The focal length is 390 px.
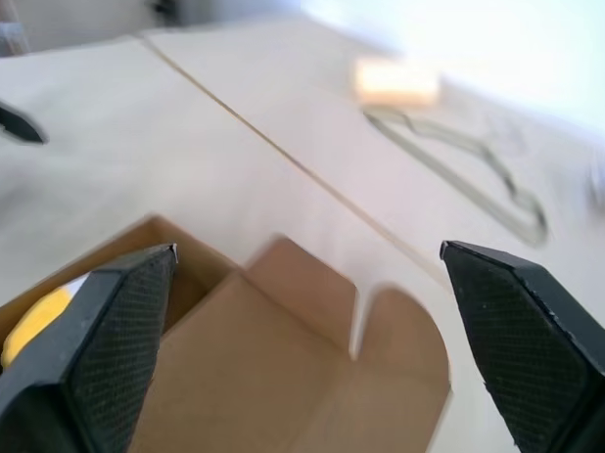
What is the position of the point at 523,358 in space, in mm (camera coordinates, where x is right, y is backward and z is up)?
(40, -70, -24)

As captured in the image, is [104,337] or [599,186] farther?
[599,186]

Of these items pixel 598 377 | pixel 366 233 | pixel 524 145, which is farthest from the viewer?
pixel 524 145

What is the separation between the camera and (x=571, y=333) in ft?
0.20

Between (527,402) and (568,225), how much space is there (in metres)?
0.39

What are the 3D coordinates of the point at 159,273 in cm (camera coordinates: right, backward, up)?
(-3.5, -9.3, -1.1)

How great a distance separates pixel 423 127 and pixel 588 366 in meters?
0.50

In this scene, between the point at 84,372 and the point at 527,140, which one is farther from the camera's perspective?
the point at 527,140

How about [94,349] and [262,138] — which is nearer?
[94,349]

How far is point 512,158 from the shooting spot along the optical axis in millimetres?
474

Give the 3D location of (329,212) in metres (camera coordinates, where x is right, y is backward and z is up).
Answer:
(0.026, -0.377, 0.013)

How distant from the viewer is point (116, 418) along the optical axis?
66mm

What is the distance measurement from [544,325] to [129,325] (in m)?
0.07

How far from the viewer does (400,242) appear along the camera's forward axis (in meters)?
0.35

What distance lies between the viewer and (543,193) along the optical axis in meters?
0.42

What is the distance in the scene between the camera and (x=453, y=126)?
1.734 feet

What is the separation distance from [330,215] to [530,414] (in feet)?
1.01

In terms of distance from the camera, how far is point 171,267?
0.347 ft

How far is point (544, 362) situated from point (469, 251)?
32 mm

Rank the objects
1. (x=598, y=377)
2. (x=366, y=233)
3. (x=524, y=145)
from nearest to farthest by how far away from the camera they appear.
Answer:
(x=598, y=377) < (x=366, y=233) < (x=524, y=145)

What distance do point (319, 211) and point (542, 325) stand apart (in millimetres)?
314

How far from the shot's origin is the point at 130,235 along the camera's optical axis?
9.25 inches

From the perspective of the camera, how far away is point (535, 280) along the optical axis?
0.07 metres
